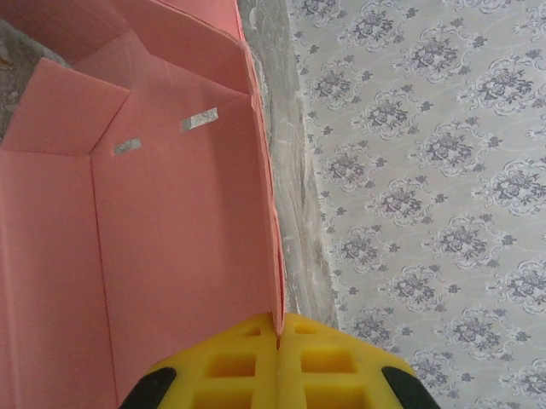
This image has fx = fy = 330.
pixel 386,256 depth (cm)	45.2
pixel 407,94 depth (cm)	42.0
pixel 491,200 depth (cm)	39.2
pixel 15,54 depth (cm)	14.6
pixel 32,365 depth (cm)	13.3
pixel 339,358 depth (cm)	7.1
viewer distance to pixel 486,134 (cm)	38.7
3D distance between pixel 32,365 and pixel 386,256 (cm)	40.5
